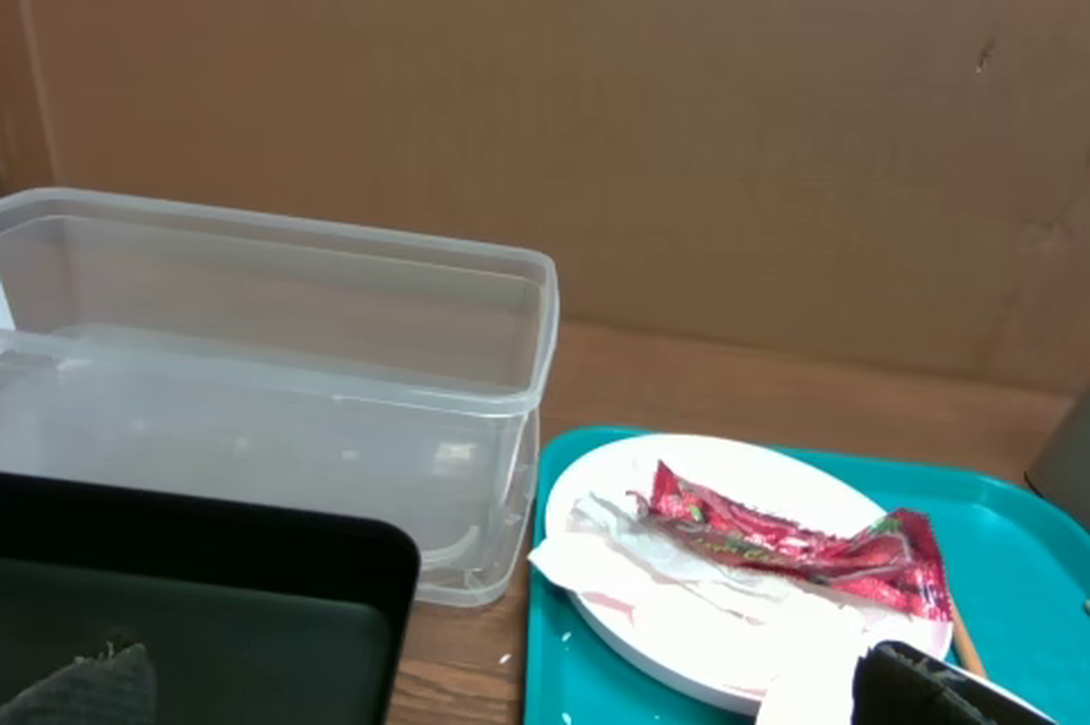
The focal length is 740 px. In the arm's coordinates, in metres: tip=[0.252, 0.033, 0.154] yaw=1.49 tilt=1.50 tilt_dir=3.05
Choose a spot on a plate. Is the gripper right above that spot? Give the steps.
Plate: at (760, 476)
Going straight down, the gripper lands: below the image
Error right in the image ≈ 0.161 m
Error up in the image ≈ 0.273 m
Image right, in the arm's axes = (cos(yaw), sin(yaw)) = (cos(1.49), sin(1.49)) = (0.081, 0.997)
Image up, in the arm's axes = (-sin(yaw), cos(yaw)) = (-0.997, 0.081)
Move = error right * image right + error up * image up = 0.161 * (0.081, 0.997) + 0.273 * (-0.997, 0.081) = (-0.259, 0.183) m
Target = tip + move = (0.252, 0.033) + (-0.259, 0.183) = (-0.007, 0.216) m
Distance to move = sqrt((-0.259)^2 + 0.183^2) = 0.317 m
Lined up (within 0.02 m)? 0.317 >= 0.02, so no
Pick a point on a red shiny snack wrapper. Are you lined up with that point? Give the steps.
Red shiny snack wrapper: at (880, 565)
Going straight down, the gripper lands: below the image
Error right in the image ≈ 0.171 m
Error up in the image ≈ 0.166 m
Image right, in the arm's axes = (cos(yaw), sin(yaw)) = (cos(1.49), sin(1.49)) = (0.081, 0.997)
Image up, in the arm's axes = (-sin(yaw), cos(yaw)) = (-0.997, 0.081)
Move = error right * image right + error up * image up = 0.171 * (0.081, 0.997) + 0.166 * (-0.997, 0.081) = (-0.152, 0.184) m
Target = tip + move = (0.252, 0.033) + (-0.152, 0.184) = (0.100, 0.217) m
Distance to move = sqrt((-0.152)^2 + 0.184^2) = 0.239 m
Lined up (within 0.02 m)? 0.239 >= 0.02, so no
